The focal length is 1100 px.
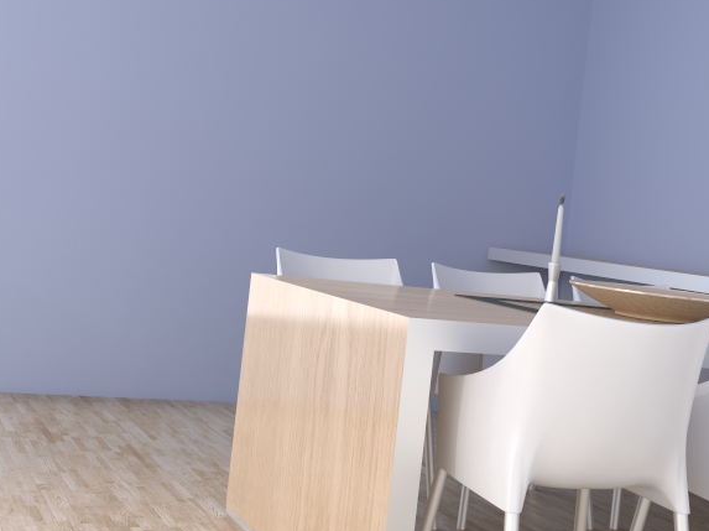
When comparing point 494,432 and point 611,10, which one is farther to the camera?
point 611,10

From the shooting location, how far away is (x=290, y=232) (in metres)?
5.15

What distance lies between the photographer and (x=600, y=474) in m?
2.34

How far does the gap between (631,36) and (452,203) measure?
120cm

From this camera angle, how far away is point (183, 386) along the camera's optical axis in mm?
5000

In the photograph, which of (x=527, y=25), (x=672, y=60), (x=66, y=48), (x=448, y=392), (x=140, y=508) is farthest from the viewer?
(x=527, y=25)

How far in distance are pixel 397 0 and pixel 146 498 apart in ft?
9.52

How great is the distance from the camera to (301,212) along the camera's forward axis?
17.0 feet

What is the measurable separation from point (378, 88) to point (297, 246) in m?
0.86

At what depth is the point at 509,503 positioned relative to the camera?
226 cm

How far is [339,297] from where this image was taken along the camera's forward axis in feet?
8.86

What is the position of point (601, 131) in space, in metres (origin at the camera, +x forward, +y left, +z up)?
(5.61, -1.24, 0.68)

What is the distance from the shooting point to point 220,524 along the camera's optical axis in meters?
3.18

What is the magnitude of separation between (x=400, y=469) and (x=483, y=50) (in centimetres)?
350

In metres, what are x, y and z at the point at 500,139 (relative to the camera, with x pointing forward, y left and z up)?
(5.59, -0.74, 0.64)

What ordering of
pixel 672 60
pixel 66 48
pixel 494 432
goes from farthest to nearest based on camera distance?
1. pixel 672 60
2. pixel 66 48
3. pixel 494 432

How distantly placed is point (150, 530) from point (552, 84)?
3508 mm

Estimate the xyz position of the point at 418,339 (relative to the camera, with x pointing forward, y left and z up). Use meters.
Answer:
(2.39, -0.14, -0.16)

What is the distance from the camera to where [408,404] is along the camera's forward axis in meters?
2.39

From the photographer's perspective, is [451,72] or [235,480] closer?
[235,480]

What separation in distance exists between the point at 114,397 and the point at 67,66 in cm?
148

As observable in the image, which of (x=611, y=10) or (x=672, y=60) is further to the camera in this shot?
(x=611, y=10)

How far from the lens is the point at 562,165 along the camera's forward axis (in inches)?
227
